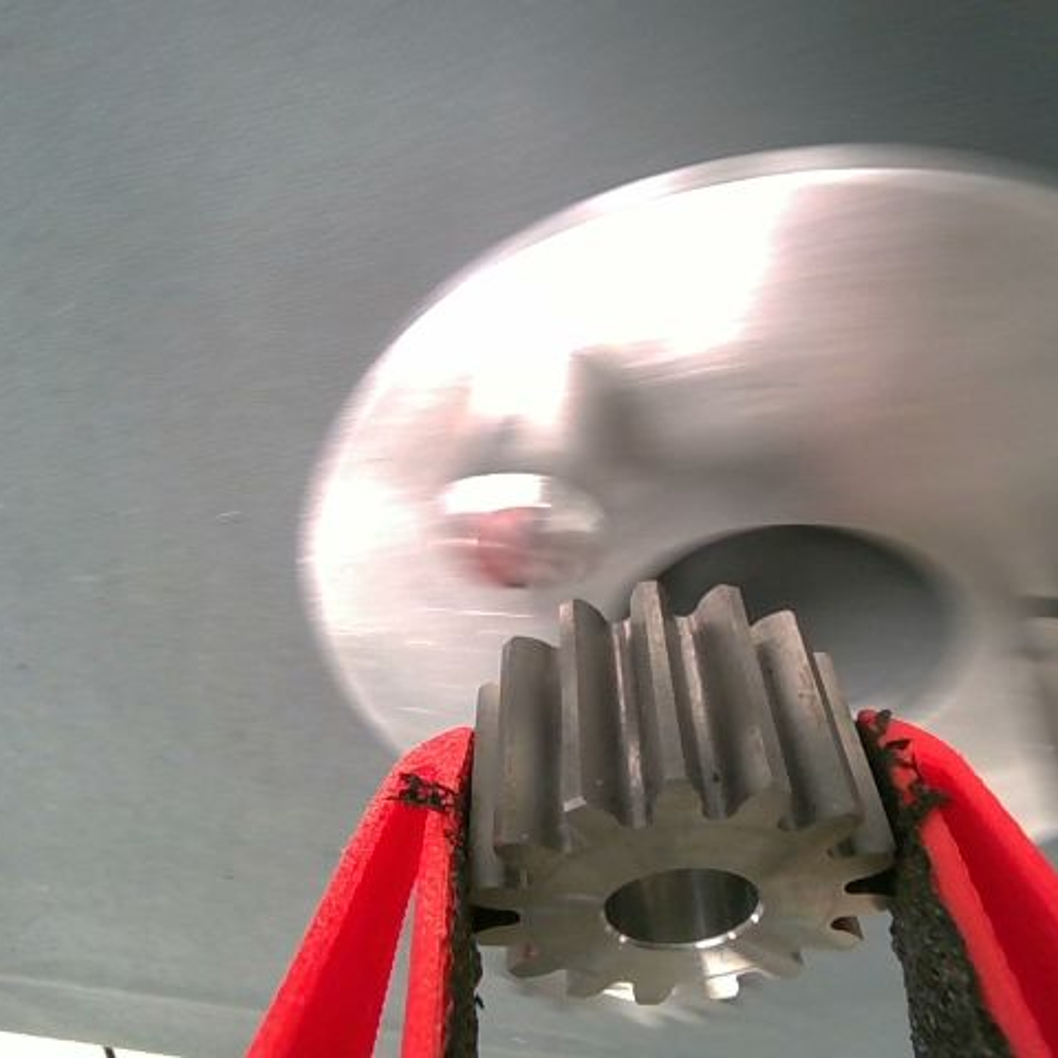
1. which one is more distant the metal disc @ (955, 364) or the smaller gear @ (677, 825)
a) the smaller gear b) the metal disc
b
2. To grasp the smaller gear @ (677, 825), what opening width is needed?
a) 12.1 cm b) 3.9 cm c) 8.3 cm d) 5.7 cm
b
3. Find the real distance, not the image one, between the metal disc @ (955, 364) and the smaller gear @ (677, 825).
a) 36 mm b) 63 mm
b
